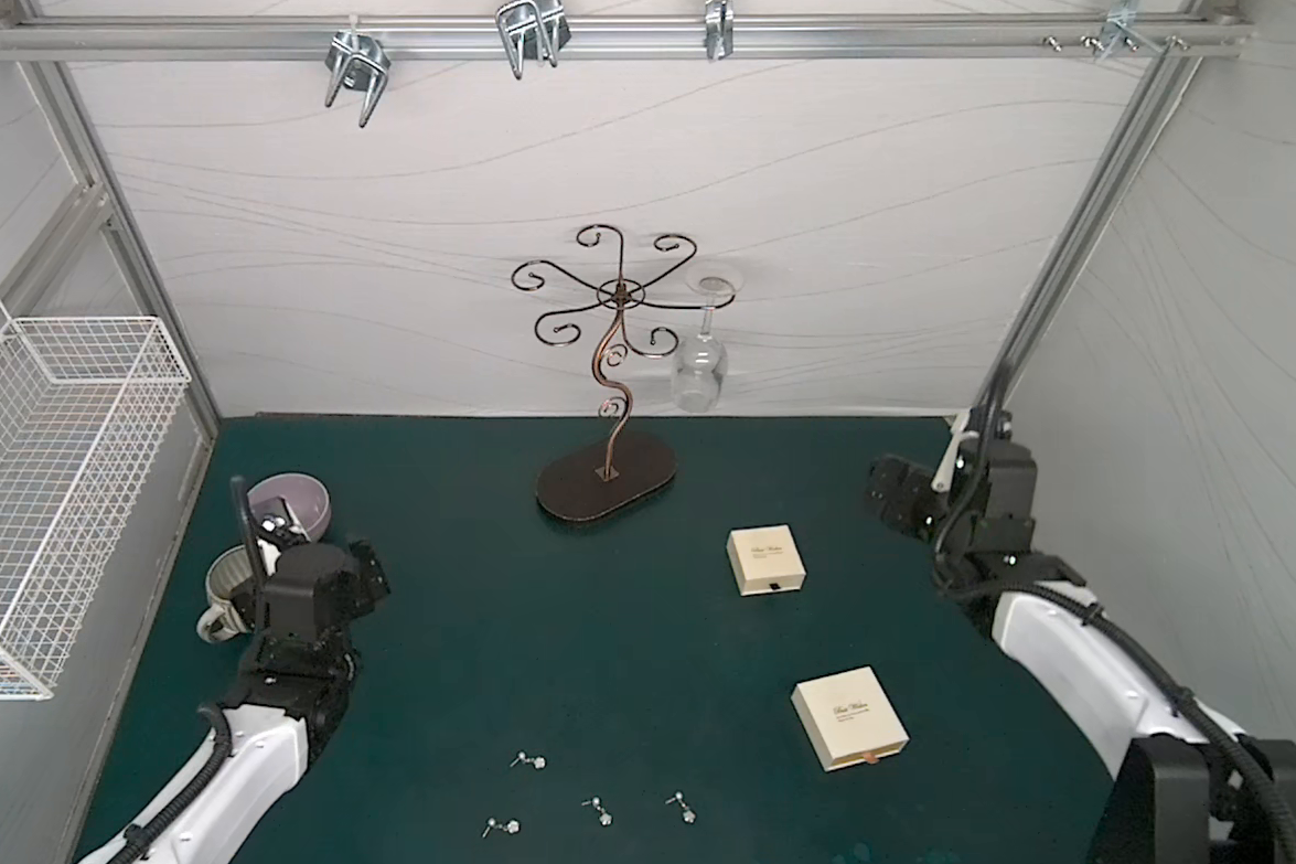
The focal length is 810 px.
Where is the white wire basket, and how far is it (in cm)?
(65, 430), 78.3 cm
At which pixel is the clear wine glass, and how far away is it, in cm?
(703, 362), 98.3 cm
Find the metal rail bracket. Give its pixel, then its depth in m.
(1122, 24), 0.787 m
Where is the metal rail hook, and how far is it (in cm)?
(719, 32), 80.7 cm
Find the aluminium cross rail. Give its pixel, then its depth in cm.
(591, 34), 80.9 cm
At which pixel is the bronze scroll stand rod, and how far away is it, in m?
(627, 411), 1.073 m
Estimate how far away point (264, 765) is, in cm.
55.4
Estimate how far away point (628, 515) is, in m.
1.13
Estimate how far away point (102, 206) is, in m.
0.95
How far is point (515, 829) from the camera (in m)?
0.85
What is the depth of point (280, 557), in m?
0.67
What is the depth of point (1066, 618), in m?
0.58
